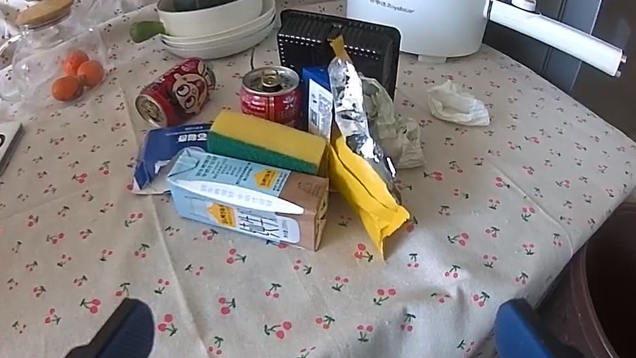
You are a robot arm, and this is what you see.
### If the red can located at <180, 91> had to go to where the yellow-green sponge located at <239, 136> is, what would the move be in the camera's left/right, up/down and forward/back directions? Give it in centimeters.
8.7 to the right, 6.3 down, 10.3 back

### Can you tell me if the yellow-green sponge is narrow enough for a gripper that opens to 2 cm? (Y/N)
N.

